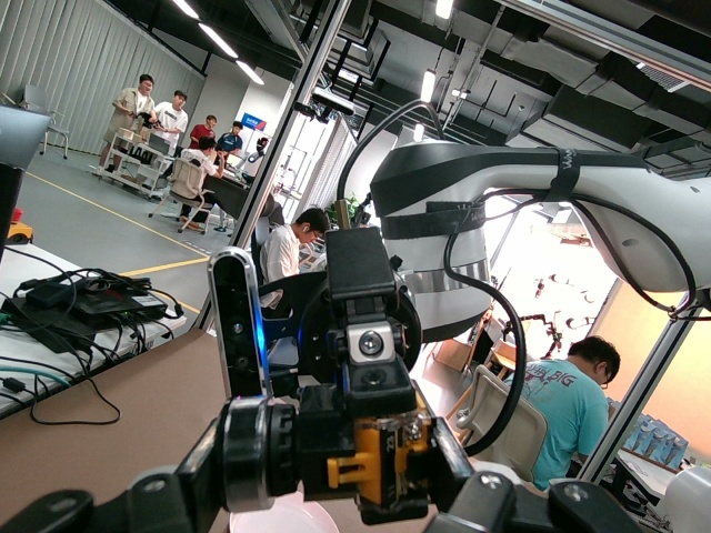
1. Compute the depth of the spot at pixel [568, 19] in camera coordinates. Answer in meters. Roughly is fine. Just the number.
1.14
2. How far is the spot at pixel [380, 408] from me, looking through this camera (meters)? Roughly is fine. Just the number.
0.13
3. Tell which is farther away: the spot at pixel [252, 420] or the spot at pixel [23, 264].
spot at pixel [23, 264]
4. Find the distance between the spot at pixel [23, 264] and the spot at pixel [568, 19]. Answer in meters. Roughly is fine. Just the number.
1.62
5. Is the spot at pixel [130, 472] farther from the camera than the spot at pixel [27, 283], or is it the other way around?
spot at pixel [27, 283]
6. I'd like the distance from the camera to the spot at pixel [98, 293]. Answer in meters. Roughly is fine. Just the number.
1.07
